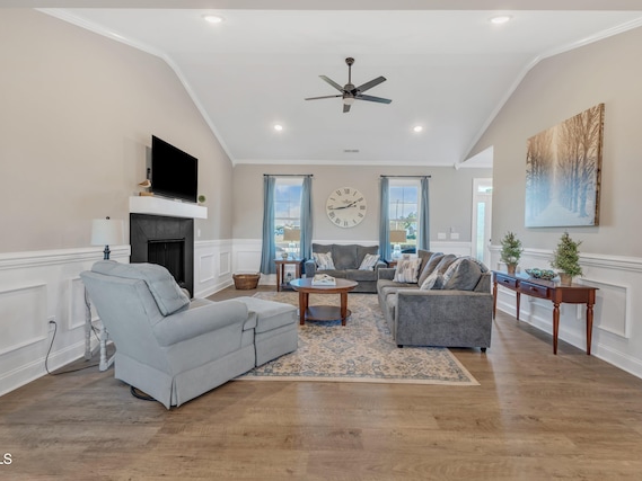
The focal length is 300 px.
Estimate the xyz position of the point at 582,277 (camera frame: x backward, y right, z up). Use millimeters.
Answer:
(-3042, 2756, -391)

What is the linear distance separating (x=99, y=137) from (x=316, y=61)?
2.70m

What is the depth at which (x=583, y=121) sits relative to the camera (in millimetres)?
3017

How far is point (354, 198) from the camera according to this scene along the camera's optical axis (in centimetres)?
666

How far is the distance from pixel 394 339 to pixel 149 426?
87.7 inches

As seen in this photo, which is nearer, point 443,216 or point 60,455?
point 60,455

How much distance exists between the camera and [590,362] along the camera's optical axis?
2721 mm

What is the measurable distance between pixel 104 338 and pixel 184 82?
3748mm

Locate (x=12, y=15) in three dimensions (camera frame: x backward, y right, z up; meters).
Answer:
(-2.39, -2.29, 1.69)

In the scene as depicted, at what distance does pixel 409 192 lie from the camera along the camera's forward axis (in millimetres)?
6715

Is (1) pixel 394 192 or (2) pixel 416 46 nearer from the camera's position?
(2) pixel 416 46

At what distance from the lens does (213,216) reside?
589 centimetres

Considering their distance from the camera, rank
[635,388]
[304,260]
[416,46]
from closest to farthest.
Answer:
1. [635,388]
2. [416,46]
3. [304,260]

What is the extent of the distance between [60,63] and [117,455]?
3122 millimetres

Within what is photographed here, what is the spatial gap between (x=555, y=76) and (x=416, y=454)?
4.24m

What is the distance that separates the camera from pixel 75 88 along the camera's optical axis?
290 centimetres

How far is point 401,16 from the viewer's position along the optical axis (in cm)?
301

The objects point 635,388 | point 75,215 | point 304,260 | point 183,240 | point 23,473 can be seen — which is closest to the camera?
point 23,473

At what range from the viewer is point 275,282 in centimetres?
686

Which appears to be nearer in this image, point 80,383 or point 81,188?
point 80,383

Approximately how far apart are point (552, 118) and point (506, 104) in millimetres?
1216

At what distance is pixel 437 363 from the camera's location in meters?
2.73

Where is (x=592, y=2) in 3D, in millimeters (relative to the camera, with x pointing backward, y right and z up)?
(-1532, 1444, 1262)
